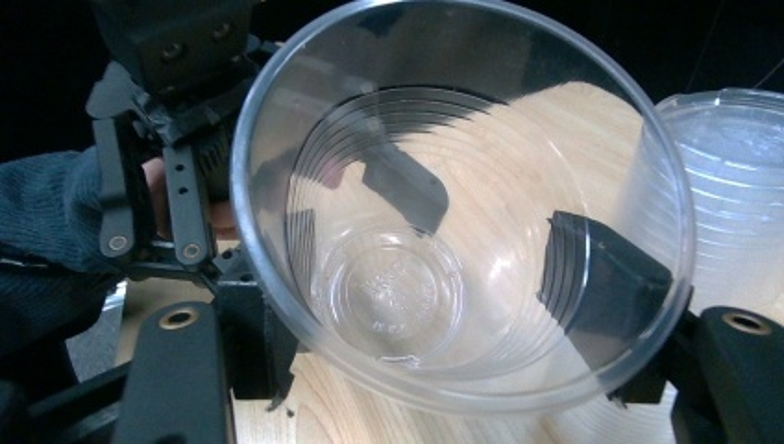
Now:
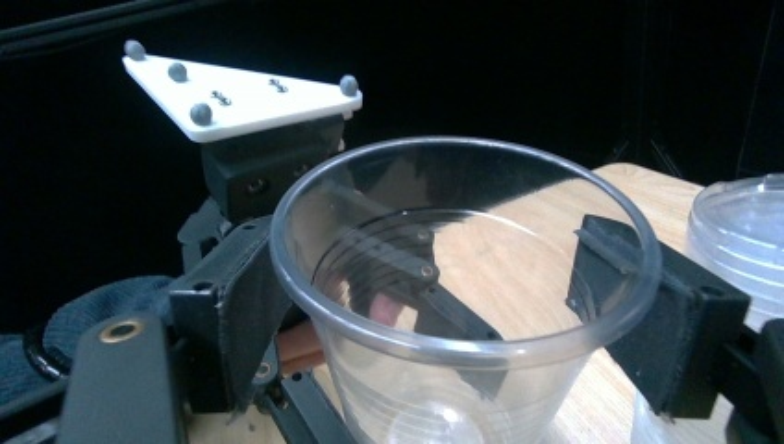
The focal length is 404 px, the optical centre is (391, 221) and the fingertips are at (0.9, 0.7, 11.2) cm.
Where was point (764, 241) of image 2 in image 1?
[710, 153]
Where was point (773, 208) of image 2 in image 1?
[723, 122]
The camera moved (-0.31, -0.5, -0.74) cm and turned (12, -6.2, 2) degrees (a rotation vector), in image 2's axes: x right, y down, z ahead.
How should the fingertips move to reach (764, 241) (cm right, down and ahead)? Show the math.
In image 1: (710, 153)
Lens distortion: small
With the camera's turn undone = (710, 153) rotated by (-12, 6.2, -2) degrees = (780, 223)
Disparity in y = 223 - 241 = -18 px
Pixels from centre = 223 - 221 = 2 px
Depth = (focal length * move down - pixels from centre * move ahead) / disparity = (404 * (-0.5) - 2 * (-0.74)) / (-18) = (-202 - (-1.48)) / (-18) = -200.52 / (-18) = 11.1 cm
Right of the camera ~ 10.4 cm
Down from the camera ~ 0.6 cm
From the fingertips = (right, down, depth) - fingertips = (10.4, 0.6, 11.1) - (0.9, 0.7, 11.2) = (9.5, -0.1, -0.1) cm
Between the fingers? no
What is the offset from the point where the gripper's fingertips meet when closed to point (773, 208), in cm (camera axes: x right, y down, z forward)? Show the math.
In image 1: (723, 122)
Lens distortion: small
With the camera's turn undone = (723, 122) rotated by (-12, 6.2, -2) degrees = (788, 190)
Disparity in y = 190 - 208 = -18 px
Pixels from centre = 190 - 221 = -31 px
Depth = (focal length * move down - pixels from centre * move ahead) / disparity = (404 * (-0.5) - (-31) * (-0.74)) / (-18) = (-202 - 22.94) / (-18) = -224.94 / (-18) = 12.5 cm
Right of the camera ~ 12.0 cm
Down from the camera ~ -0.4 cm
From the fingertips = (right, down, depth) - fingertips = (12.0, -0.4, 12.5) - (0.9, 0.7, 11.2) = (11.1, -1.1, 1.3) cm
Between the fingers? no
